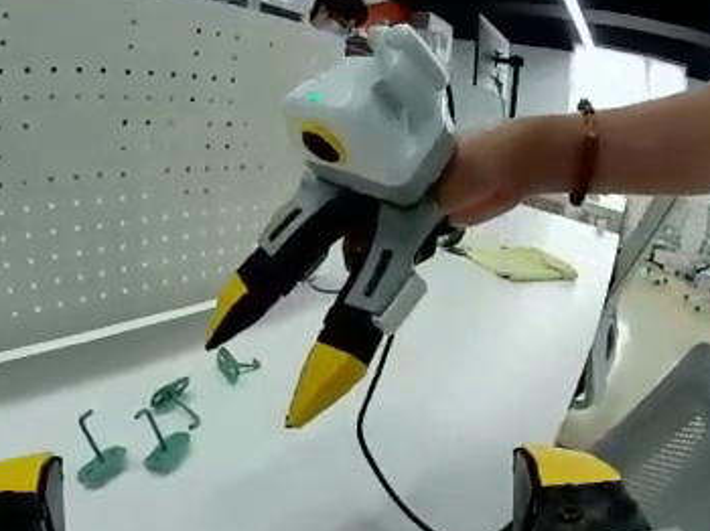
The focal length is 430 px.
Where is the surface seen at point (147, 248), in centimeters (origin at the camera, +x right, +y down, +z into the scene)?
(-22.2, -1.8, 42.3)

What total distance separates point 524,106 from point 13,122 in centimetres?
595.0

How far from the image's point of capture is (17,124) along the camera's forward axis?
270 millimetres

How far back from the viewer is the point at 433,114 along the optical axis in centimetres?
20.0

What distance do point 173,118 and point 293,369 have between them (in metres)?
0.29

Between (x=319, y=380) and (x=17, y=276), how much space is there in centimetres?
31.7

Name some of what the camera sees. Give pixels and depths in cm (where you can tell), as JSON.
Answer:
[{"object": "perforated mounting plate", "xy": [27, 185], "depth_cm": 29.6}, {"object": "cable", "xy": [384, 483]}]

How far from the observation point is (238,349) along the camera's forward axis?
44.3 cm

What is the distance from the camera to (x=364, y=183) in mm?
223

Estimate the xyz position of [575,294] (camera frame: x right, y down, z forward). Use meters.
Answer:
(0.447, 0.060, 0.783)

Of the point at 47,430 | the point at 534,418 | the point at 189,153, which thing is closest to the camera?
the point at 47,430

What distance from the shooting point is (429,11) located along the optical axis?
15.510 ft

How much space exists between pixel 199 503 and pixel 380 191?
23.1 centimetres

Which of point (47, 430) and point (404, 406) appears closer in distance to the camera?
point (47, 430)

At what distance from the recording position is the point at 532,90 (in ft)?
16.80

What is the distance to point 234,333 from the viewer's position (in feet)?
0.83

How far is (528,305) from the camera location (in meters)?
0.69

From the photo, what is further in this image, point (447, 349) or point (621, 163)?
point (447, 349)
